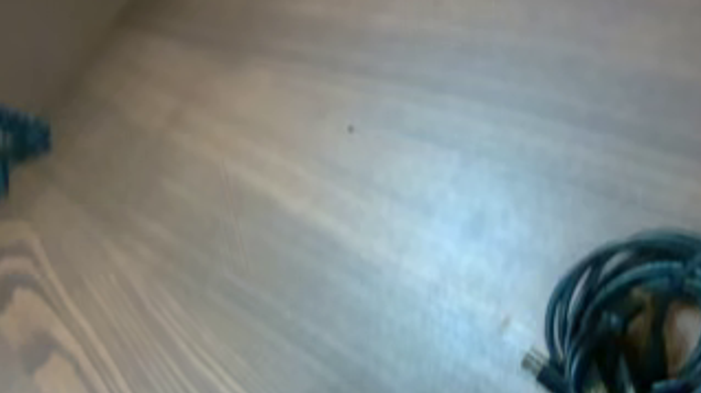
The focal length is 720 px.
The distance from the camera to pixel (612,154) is 46.1 cm.
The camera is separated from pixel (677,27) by 48.4 cm.
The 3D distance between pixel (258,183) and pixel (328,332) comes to 18.0 cm.
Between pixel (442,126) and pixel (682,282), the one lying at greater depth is pixel (442,126).
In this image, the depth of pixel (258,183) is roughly 63.7 cm.
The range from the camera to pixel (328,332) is 51.1 cm.
